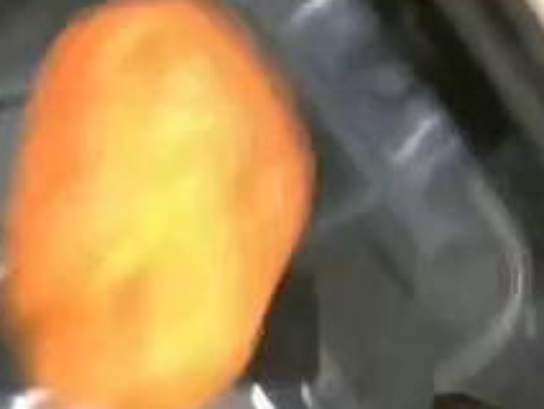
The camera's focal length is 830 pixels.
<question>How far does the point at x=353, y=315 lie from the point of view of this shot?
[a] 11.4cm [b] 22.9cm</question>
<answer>b</answer>
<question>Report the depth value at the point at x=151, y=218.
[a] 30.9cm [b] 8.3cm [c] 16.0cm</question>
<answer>c</answer>
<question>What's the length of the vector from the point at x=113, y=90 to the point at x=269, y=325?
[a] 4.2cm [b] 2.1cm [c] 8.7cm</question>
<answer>c</answer>
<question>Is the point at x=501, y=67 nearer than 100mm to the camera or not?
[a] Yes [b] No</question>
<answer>b</answer>
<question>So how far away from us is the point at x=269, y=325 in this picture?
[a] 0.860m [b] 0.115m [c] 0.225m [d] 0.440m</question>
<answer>c</answer>
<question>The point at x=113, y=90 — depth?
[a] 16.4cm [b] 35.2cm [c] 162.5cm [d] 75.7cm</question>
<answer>a</answer>
